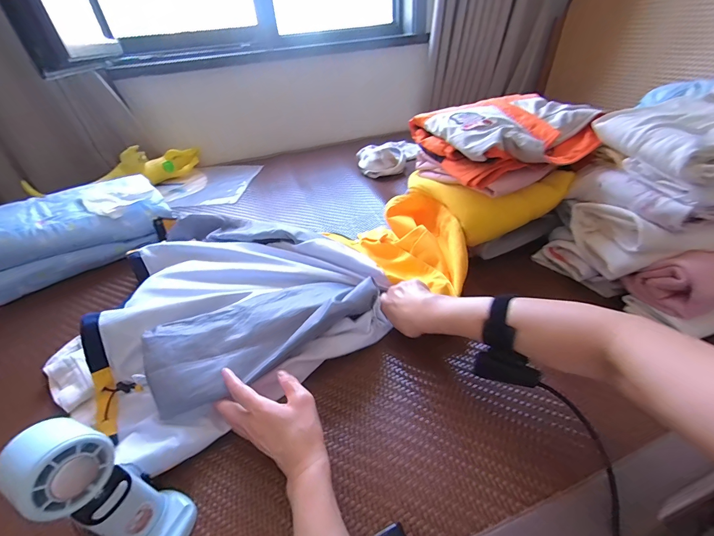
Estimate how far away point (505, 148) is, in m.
0.591
